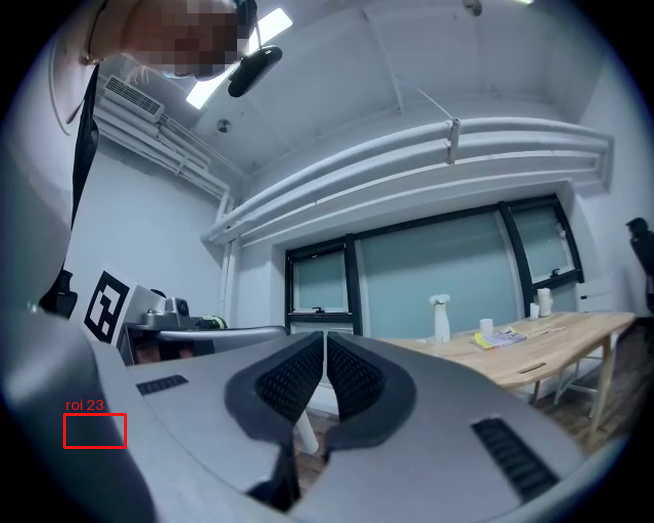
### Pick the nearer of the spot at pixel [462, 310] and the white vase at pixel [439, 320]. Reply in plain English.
The white vase at pixel [439, 320] is closer to the camera.

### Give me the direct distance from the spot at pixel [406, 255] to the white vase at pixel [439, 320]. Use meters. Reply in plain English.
My estimate is 0.78m.

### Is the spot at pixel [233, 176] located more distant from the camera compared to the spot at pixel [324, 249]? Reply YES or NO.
YES

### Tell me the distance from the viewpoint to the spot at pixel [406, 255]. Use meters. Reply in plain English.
I'd say 1.44m.

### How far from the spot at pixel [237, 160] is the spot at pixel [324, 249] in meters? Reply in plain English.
Somewhere around 2.10m.

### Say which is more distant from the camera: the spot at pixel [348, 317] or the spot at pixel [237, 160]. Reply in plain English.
The farther one is the spot at pixel [237, 160].

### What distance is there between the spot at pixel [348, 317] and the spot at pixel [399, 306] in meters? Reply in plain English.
Roughly 0.50m.

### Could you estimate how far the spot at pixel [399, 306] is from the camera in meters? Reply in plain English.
Estimated at 1.36m.

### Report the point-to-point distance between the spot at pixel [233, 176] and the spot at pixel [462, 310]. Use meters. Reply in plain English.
Best guess: 3.52m.

